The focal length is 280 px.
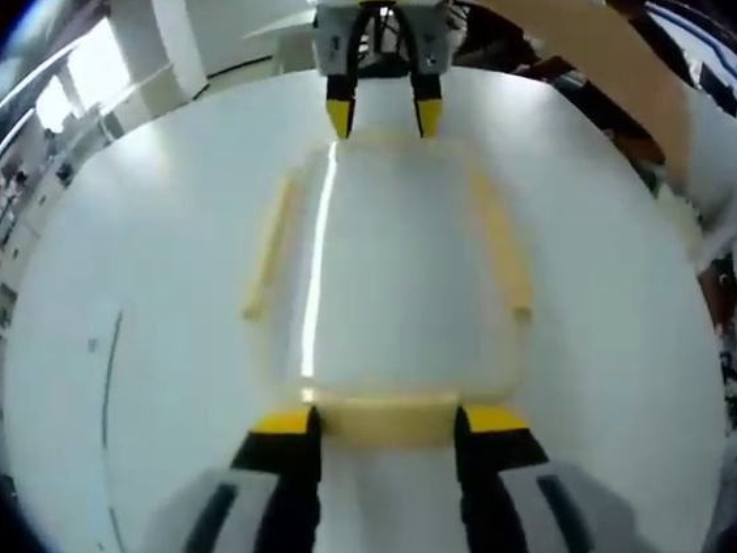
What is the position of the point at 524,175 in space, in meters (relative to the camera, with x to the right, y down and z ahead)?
(0.131, -0.087, 0.196)

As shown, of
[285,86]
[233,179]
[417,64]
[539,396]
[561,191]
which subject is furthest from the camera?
[285,86]

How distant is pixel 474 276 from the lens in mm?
152

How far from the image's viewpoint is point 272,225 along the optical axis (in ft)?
0.599

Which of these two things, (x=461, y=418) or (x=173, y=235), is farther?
(x=173, y=235)

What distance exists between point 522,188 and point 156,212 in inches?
13.30

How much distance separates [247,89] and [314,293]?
0.429 meters

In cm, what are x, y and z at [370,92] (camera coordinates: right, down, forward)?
(-0.1, -23.3, 29.3)

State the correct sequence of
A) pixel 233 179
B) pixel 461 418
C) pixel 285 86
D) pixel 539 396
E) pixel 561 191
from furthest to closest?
pixel 285 86, pixel 233 179, pixel 561 191, pixel 539 396, pixel 461 418

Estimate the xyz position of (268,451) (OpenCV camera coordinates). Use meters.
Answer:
(-0.033, 0.056, 0.071)

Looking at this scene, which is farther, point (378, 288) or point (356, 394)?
point (378, 288)

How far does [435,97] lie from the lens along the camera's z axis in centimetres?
17.7

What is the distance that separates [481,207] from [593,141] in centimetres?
25.7

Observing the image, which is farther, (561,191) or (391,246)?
(561,191)

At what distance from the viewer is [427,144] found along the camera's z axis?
221 mm

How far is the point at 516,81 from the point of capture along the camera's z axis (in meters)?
0.335

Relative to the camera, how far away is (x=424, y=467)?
0.103m

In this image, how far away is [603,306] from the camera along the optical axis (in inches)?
5.21

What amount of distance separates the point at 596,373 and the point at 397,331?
124 millimetres

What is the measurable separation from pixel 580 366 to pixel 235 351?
197 millimetres

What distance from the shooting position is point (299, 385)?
128mm

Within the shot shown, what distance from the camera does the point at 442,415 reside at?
0.107 meters

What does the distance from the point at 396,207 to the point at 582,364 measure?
156 mm
